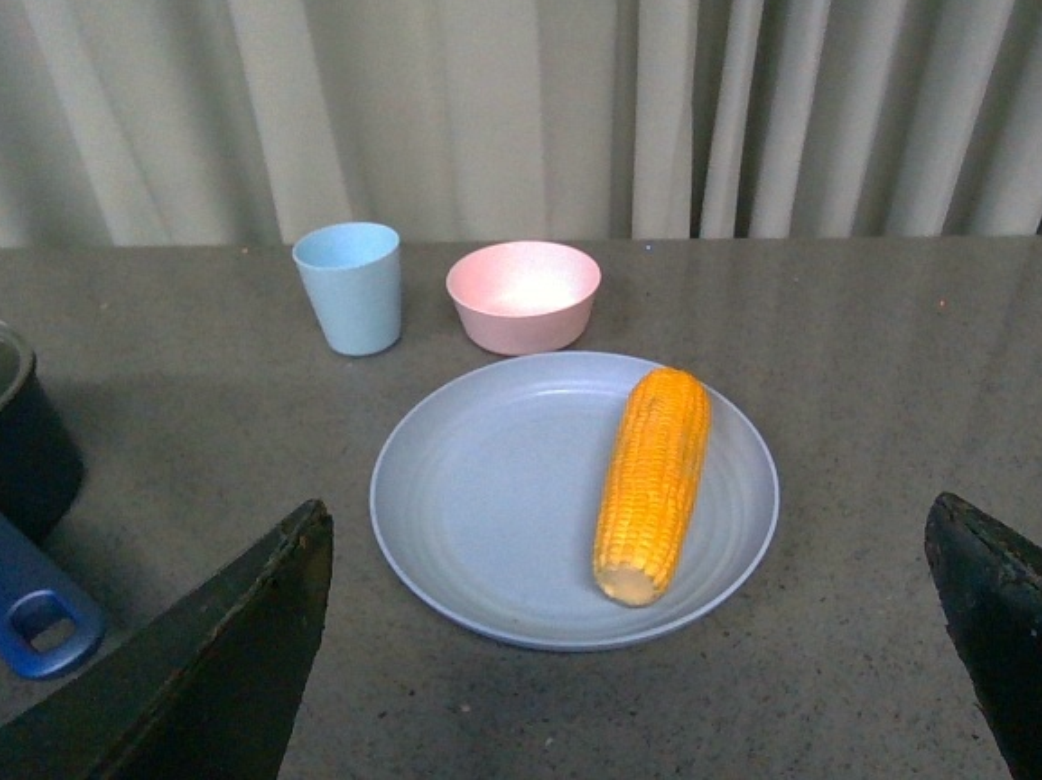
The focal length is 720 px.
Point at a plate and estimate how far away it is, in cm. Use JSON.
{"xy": [477, 528], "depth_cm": 39.9}
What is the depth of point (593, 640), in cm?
32.6
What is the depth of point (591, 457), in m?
0.446
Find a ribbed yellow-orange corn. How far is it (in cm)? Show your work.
Location: (652, 482)
Edges: (607, 475), (697, 498)
Apparent span = √((697 − 607)² + (498 − 475)²) = 93 px
Real span ≈ 4.8 cm
Depth = focal length × real span ÷ apparent span = 720 × 4.8 ÷ 93 = 37.2 cm
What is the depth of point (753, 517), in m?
0.386
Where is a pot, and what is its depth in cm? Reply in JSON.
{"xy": [17, 439], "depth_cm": 38.0}
